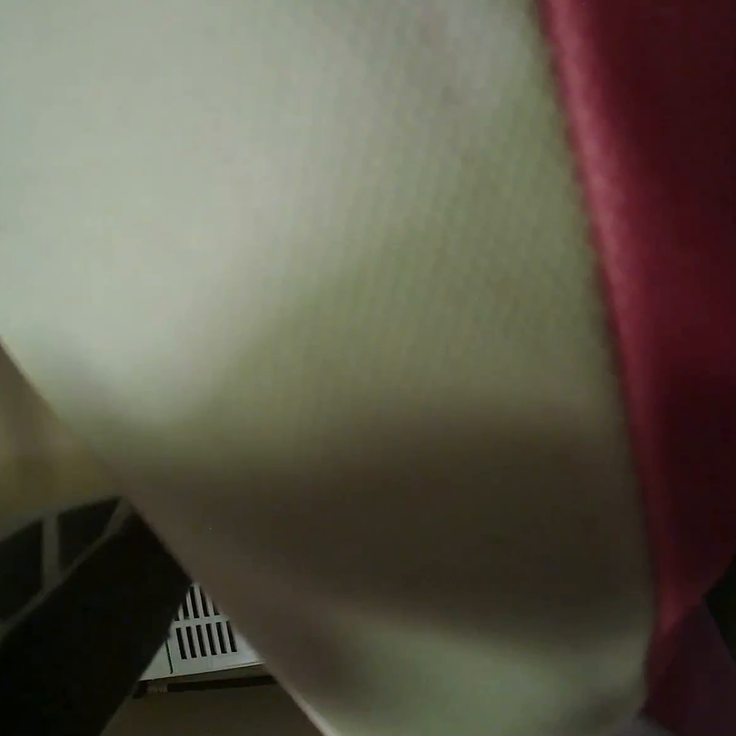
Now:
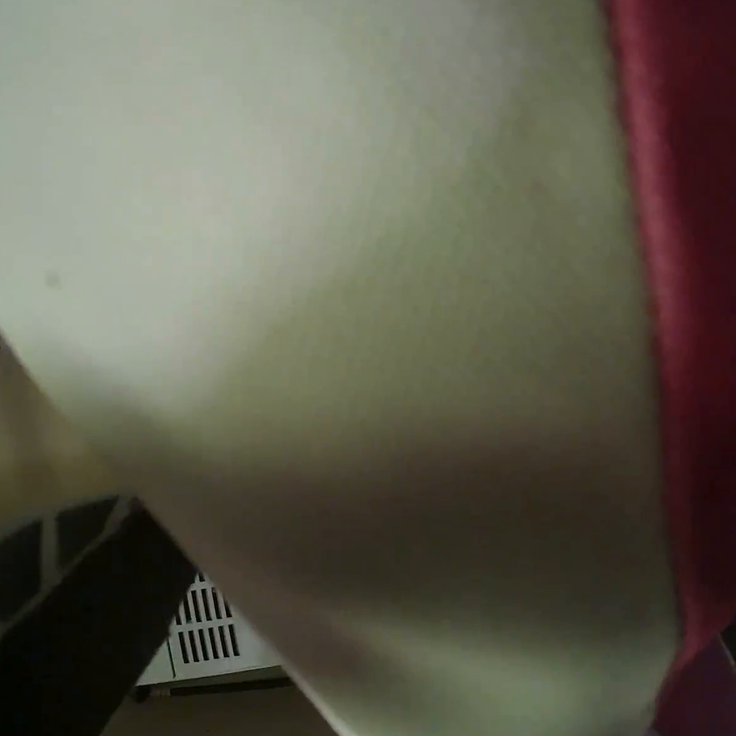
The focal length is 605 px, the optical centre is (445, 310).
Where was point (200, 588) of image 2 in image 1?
[197, 587]
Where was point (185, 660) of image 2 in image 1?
[183, 656]
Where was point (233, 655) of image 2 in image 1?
[230, 651]
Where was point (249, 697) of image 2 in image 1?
[245, 692]
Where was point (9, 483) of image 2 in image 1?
[7, 478]
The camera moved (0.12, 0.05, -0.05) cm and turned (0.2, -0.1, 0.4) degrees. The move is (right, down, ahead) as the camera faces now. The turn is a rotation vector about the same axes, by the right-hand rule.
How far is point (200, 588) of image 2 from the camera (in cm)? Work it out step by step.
In image 1: (197, 587)
Lens distortion: too large to triangulate
Depth ≈ 140.8 cm
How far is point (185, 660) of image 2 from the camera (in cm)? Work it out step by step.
In image 1: (183, 656)
Lens distortion: too large to triangulate
Depth ≈ 137.7 cm
